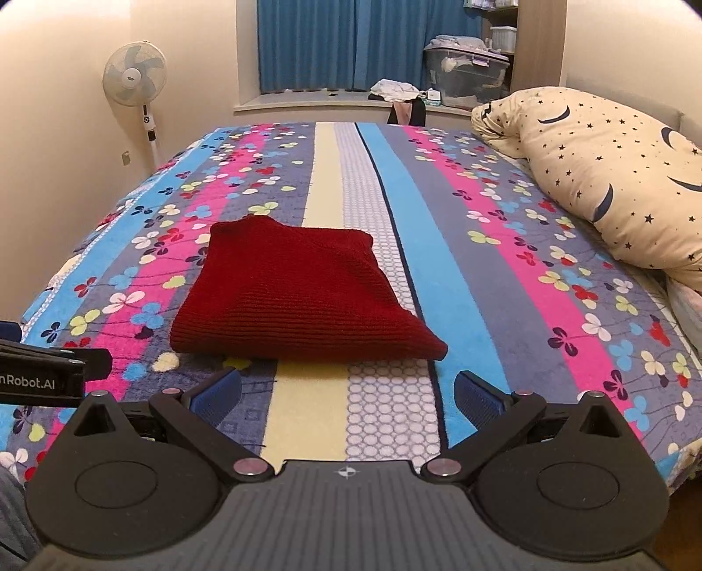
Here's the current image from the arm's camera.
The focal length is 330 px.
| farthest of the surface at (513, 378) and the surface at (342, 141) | surface at (342, 141) |
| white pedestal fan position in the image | (134, 74) |
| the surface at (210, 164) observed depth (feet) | 3 |
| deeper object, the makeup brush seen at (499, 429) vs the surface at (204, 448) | Not in the image |
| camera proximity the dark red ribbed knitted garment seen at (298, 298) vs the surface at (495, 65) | dark red ribbed knitted garment seen at (298, 298) |
